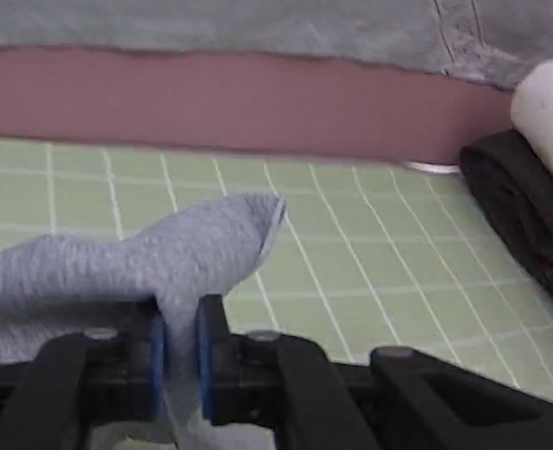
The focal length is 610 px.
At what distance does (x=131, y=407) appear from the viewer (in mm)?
92

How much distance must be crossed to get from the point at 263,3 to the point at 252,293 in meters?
0.191

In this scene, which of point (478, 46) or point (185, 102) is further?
point (478, 46)

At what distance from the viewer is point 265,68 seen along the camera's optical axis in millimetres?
419

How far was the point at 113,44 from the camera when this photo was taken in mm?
361

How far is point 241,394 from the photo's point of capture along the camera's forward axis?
9.3cm

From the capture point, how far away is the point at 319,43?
1.396 ft

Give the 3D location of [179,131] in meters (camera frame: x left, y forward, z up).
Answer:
(0.066, 0.409, 0.064)

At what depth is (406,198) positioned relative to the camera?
0.472 m

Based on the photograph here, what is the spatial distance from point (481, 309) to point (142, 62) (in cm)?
28.3

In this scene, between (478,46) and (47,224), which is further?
(478,46)

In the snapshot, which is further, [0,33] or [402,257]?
[402,257]

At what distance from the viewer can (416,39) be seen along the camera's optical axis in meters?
0.456

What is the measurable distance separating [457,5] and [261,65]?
172 millimetres

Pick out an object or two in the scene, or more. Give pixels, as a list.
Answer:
- grey sweatpants [92, 278]

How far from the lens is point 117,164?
377 millimetres

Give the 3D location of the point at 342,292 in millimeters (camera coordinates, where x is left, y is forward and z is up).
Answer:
(-40, 366, -41)

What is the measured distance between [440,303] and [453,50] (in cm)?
21.7
